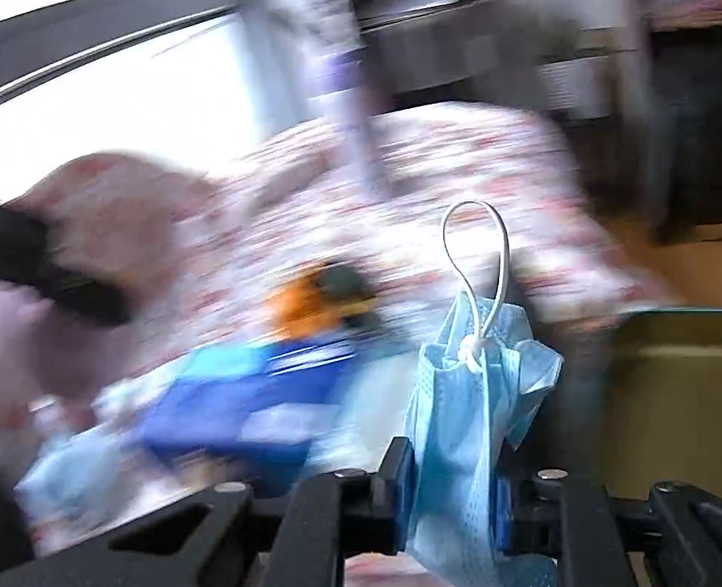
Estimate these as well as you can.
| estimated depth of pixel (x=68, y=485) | 32.2 cm |
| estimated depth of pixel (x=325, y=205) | 67.5 cm |
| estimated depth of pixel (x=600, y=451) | 25.8 cm |
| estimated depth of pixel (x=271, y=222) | 69.2 cm |
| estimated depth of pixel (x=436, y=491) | 11.2 cm |
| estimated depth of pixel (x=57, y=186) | 53.7 cm |
